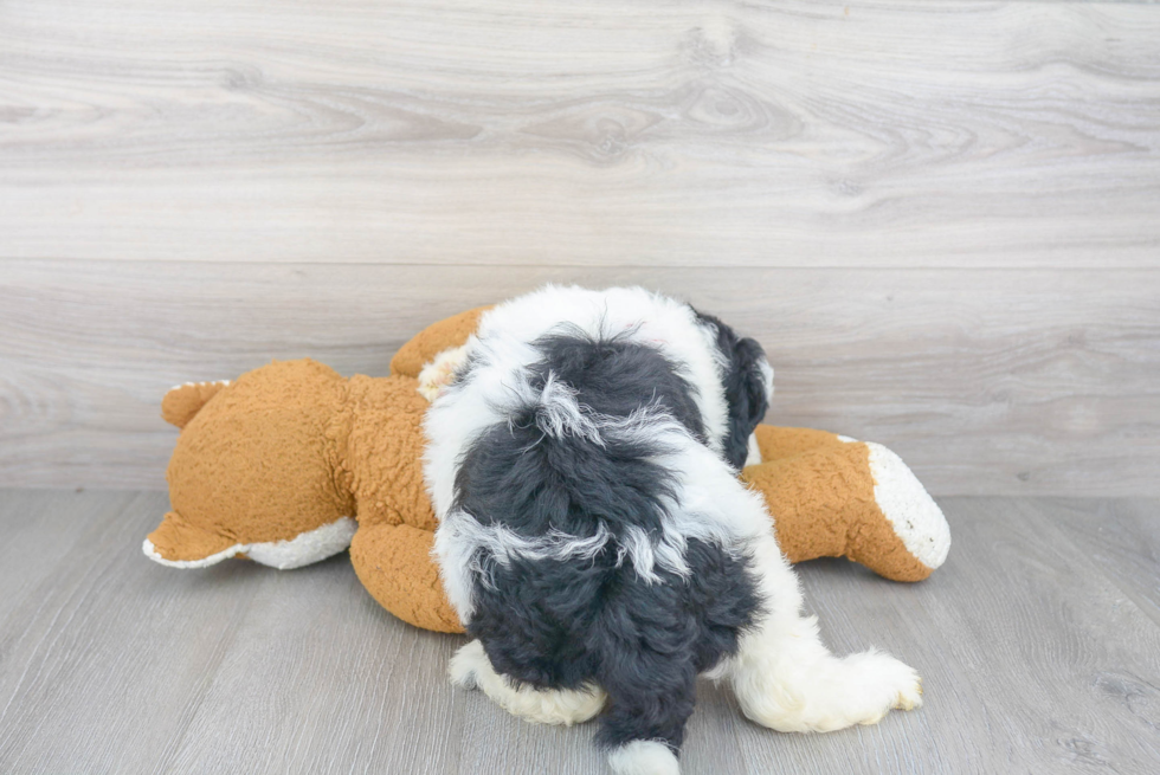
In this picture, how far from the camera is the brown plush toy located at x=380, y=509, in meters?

Roughly 0.72 meters from the viewpoint.

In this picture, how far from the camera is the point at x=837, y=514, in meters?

Roughly 0.72 meters from the viewpoint.

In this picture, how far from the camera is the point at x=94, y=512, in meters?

Roughly 0.85 meters from the viewpoint.

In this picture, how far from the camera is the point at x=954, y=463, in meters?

Roughly 0.88 meters from the viewpoint.

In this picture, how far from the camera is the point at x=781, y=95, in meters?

Roughly 0.78 meters from the viewpoint.

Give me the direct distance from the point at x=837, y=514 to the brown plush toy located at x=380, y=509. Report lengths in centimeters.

Somewhere around 32 centimeters.

